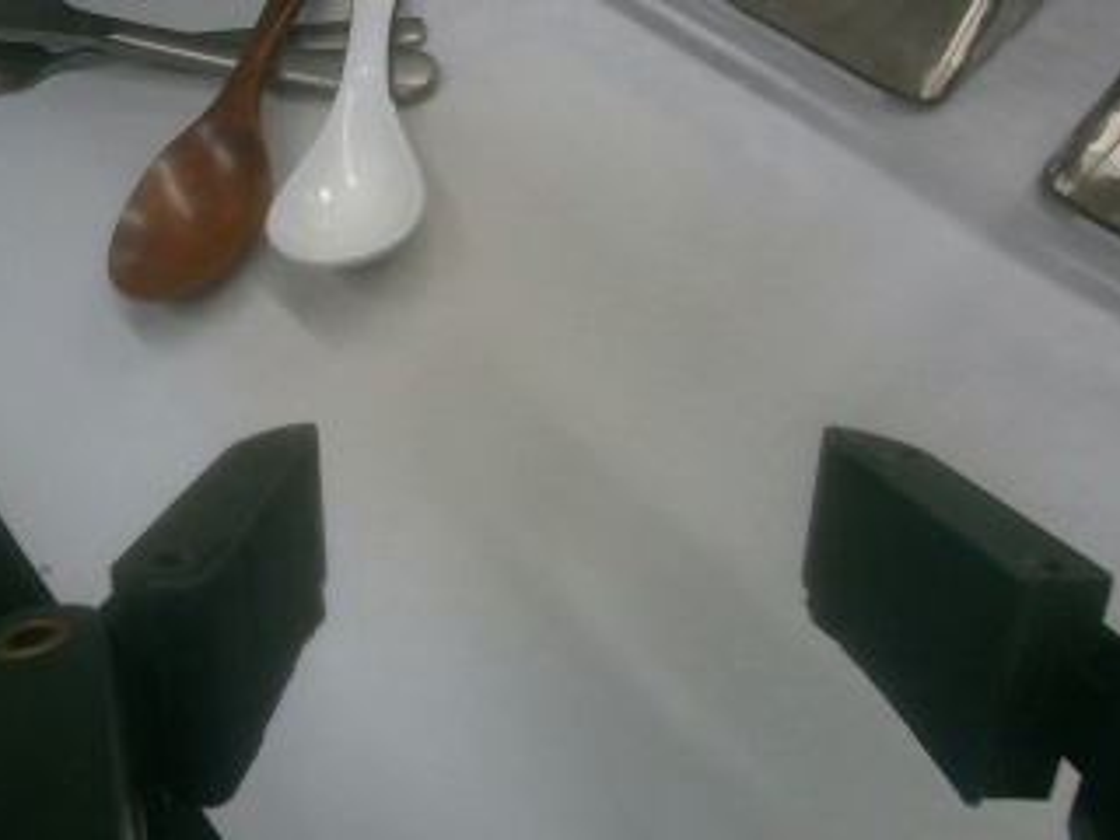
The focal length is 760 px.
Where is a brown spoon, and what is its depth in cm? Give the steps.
Position in the image: (194, 208)
Edge pixels: (188, 129), (270, 189)
Span in pixels = sqrt((270 - 188)^2 + (189 - 129)^2) = 102 px
Physical span ≈ 3.0 cm
Distance = focal length * physical span / span in pixels = 760 * 3.0 / 102 = 22.4 cm
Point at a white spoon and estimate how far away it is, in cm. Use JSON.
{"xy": [351, 201], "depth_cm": 21.2}
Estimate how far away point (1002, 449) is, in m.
0.182
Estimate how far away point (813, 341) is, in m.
0.197
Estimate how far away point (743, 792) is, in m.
0.158
